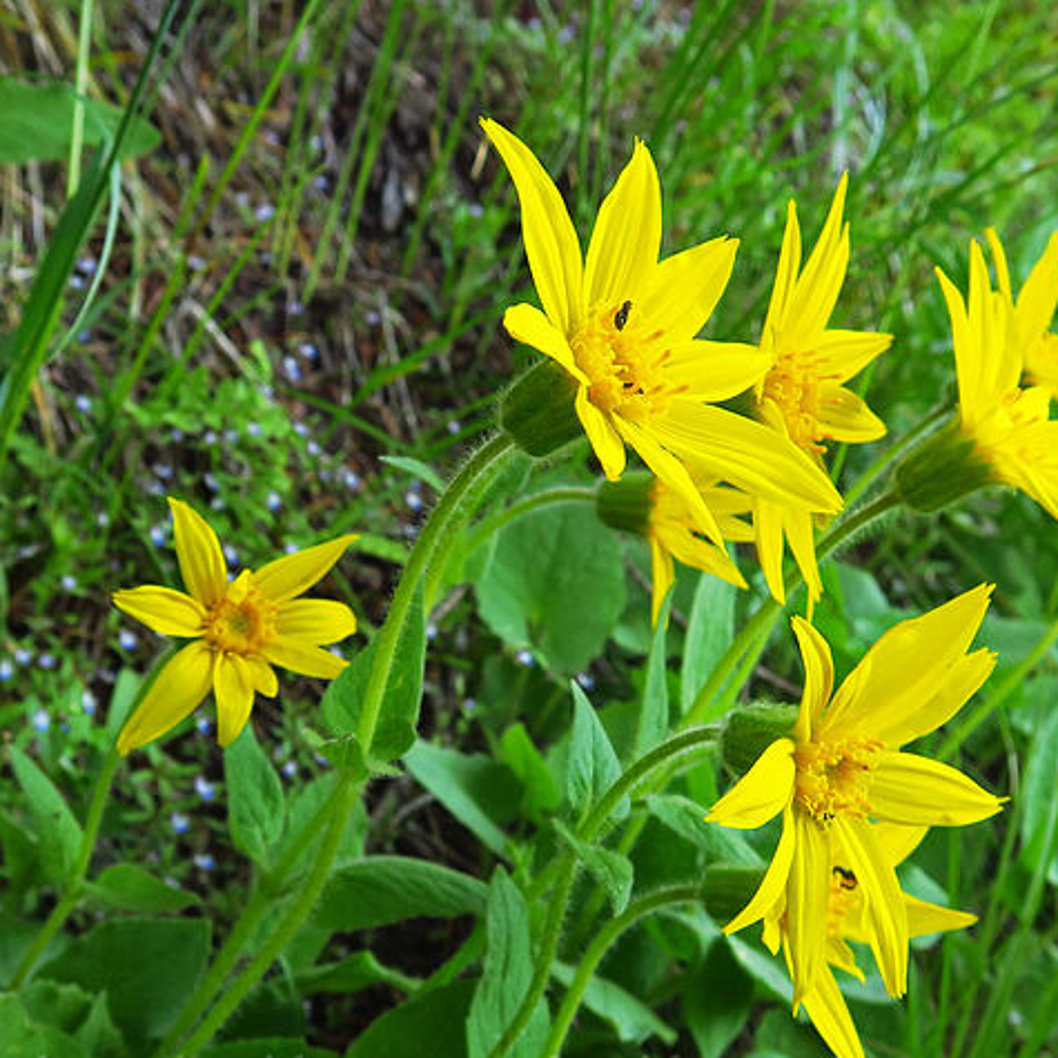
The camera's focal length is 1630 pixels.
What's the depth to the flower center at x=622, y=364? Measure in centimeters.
22 centimeters.
